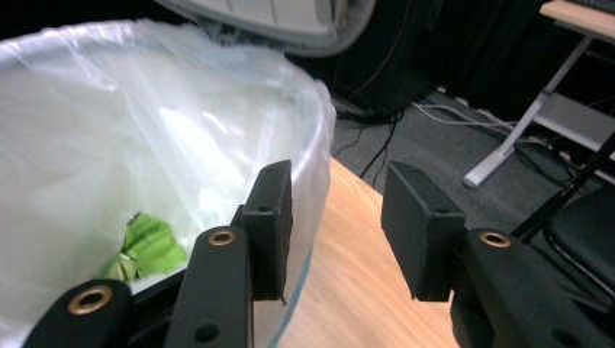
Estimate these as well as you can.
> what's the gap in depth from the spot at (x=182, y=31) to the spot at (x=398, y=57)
121.5cm
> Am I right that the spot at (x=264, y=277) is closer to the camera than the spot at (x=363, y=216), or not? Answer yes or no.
Yes
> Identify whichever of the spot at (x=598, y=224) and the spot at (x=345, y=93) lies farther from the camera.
The spot at (x=345, y=93)
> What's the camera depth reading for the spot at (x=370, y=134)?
165.8cm
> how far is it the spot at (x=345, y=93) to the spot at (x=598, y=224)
122.1cm
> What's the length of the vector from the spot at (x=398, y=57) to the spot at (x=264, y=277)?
152.6cm
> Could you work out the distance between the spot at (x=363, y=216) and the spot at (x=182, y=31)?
32.2cm
